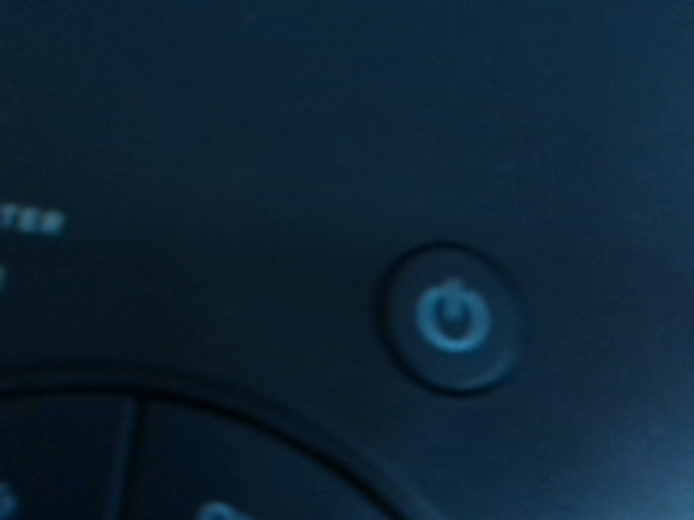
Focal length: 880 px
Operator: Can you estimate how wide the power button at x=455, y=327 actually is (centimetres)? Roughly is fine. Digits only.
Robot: 1
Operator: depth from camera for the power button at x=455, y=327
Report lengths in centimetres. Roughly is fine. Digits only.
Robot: 7
